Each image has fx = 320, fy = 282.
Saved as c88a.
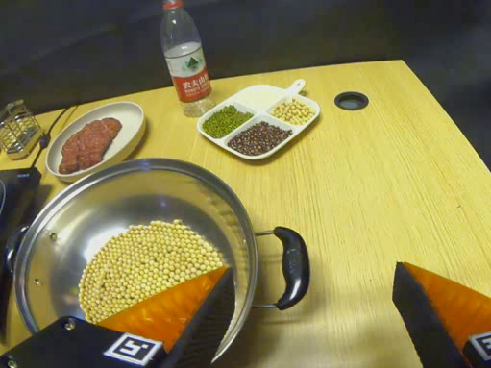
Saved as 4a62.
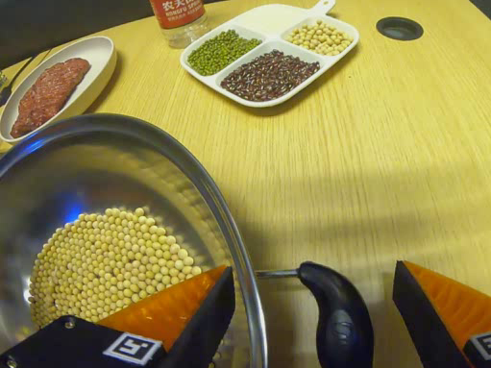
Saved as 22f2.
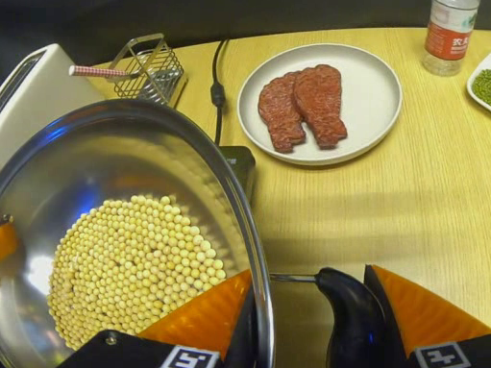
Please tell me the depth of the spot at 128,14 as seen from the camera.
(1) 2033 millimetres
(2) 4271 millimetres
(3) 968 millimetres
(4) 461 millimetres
4
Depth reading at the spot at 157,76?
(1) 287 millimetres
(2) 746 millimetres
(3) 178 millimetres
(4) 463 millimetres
4
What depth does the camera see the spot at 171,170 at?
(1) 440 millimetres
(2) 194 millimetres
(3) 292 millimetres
2
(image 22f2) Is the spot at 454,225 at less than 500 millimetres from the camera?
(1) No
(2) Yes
2
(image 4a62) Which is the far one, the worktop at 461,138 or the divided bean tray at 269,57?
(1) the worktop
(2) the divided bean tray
2
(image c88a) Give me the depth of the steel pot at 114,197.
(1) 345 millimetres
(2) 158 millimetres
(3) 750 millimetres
1
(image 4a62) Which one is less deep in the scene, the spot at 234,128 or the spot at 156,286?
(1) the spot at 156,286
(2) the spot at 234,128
1
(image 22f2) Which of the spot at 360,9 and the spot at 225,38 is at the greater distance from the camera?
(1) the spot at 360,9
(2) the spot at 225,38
2
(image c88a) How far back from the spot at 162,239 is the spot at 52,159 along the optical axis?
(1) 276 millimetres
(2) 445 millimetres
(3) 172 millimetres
3
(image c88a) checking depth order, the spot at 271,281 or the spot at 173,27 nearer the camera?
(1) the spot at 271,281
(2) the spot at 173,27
1
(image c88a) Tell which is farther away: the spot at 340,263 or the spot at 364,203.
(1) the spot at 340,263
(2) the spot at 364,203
2
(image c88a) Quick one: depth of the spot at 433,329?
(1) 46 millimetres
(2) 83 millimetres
2
